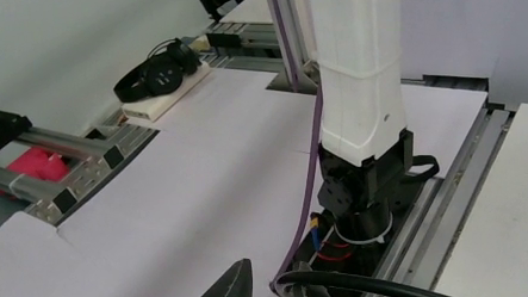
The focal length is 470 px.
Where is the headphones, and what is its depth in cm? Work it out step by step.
Pixel: (160, 75)
Edges: (130, 102), (188, 47)
Size in pixels = √((188 - 130)² + (102 - 47)²) = 80 px
True size ≈ 14.7 cm
Depth = focal length · true size / size in pixels = 470 · 14.7 / 80 = 86.4 cm
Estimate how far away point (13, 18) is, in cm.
191.4
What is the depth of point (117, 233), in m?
0.660
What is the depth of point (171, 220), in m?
0.652
